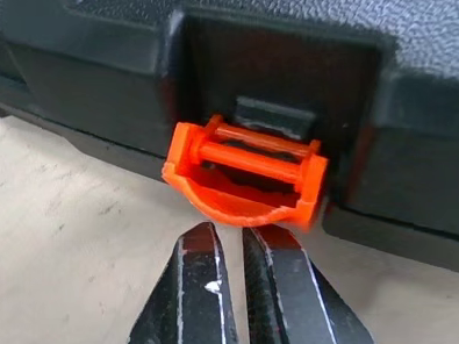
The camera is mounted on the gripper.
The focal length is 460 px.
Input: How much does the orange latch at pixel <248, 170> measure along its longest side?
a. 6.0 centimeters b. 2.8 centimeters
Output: b. 2.8 centimeters
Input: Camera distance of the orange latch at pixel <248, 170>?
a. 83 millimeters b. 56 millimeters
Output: a. 83 millimeters
